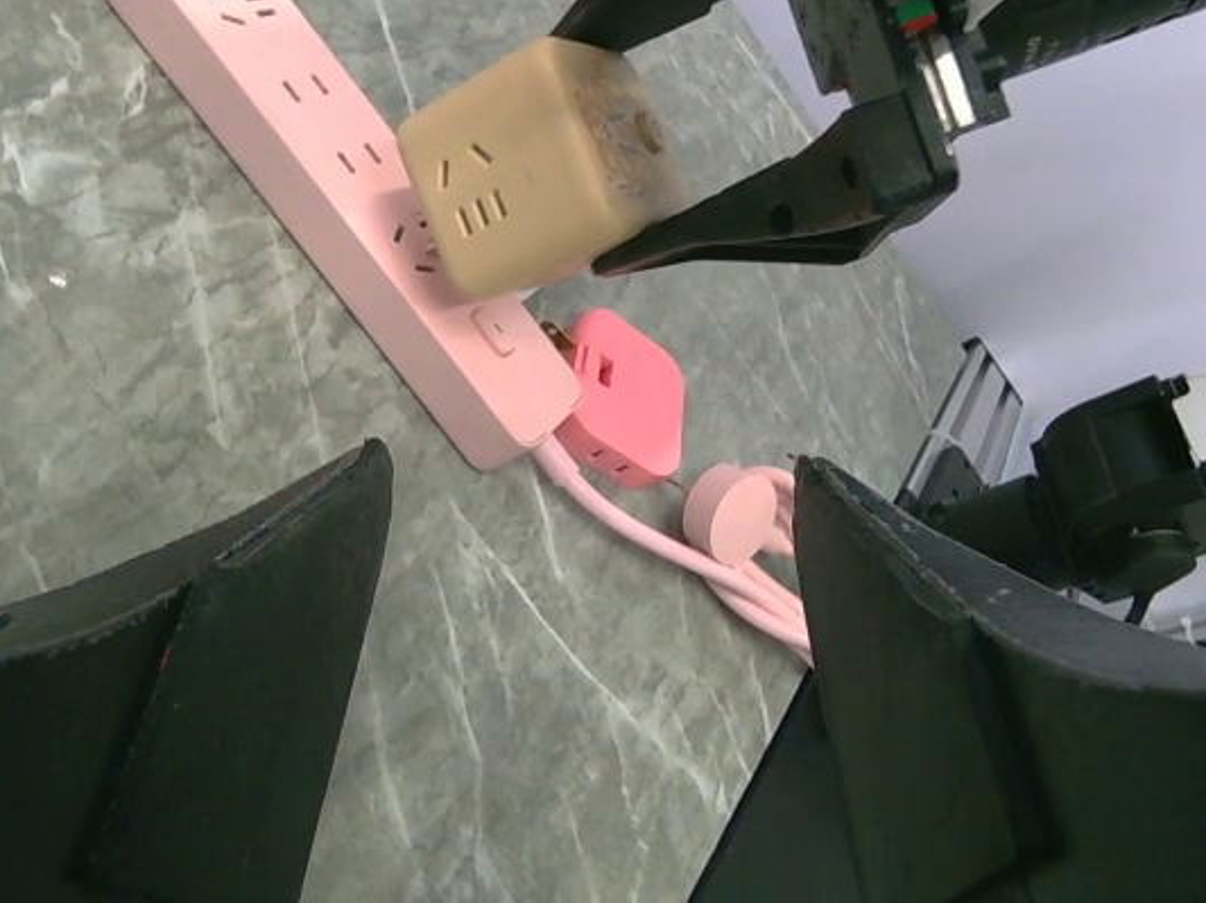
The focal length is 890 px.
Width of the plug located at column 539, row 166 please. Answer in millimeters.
71 mm

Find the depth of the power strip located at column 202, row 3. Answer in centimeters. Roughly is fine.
27 cm

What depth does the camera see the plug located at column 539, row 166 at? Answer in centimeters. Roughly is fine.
23 cm

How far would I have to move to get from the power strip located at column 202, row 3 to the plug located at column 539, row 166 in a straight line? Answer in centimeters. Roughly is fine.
13 cm

